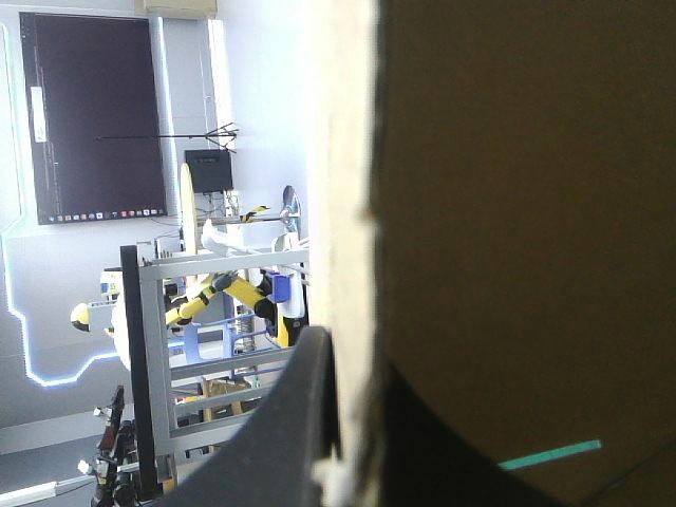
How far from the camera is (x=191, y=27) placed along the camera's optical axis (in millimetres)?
5129

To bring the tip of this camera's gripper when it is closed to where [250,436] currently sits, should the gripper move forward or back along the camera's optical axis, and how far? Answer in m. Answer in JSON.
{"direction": "back", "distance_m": 0.045}

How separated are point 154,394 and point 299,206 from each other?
5.736 feet

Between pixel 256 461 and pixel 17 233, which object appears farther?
pixel 17 233

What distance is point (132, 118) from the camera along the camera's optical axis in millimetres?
4995

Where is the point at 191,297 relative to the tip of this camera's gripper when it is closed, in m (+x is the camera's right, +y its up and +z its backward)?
(-0.921, -0.421, -3.261)

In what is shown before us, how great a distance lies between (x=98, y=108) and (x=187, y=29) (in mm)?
1141

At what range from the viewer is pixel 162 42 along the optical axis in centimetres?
503.9

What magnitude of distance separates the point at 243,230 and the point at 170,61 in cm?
246.4

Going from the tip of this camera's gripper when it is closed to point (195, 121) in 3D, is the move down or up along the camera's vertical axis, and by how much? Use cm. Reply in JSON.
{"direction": "up", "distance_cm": 106.1}

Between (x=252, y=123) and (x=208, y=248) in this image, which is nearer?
(x=208, y=248)

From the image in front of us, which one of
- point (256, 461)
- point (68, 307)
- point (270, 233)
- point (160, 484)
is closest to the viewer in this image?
point (256, 461)

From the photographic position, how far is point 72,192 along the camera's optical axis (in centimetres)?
483.8

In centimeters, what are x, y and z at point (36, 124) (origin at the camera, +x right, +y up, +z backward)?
(-268.7, 93.4, -476.8)

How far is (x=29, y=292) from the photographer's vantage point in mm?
4726

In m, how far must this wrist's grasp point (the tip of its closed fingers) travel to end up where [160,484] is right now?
1.92

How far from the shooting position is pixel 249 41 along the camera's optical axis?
4.10 m

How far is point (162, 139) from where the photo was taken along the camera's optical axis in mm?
5037

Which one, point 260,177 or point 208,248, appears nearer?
point 208,248

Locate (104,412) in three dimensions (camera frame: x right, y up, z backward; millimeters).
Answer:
(-987, -796, -2265)

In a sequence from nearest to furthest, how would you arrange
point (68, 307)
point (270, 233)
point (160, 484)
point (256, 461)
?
1. point (256, 461)
2. point (160, 484)
3. point (270, 233)
4. point (68, 307)

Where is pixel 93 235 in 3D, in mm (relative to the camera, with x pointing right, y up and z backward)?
(-2231, -71, -4880)

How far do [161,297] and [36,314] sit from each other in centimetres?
375.0

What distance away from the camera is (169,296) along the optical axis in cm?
346.4

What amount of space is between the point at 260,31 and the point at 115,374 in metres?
3.36

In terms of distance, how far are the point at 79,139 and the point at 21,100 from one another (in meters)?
0.57

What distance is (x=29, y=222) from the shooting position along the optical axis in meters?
4.74
